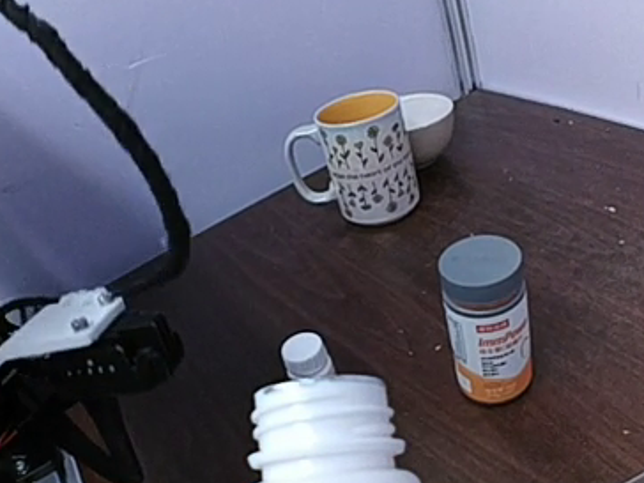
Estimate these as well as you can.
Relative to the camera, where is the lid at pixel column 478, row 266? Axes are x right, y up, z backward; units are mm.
85, -5, -351
